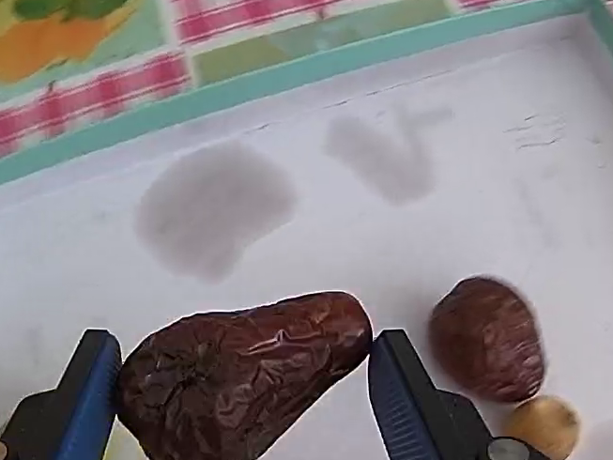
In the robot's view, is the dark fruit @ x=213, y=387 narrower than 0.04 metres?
Yep
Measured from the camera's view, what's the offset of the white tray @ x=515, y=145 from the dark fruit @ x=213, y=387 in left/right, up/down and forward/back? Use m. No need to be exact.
0.11 metres to the right, then 0.05 metres up, then 0.10 metres forward
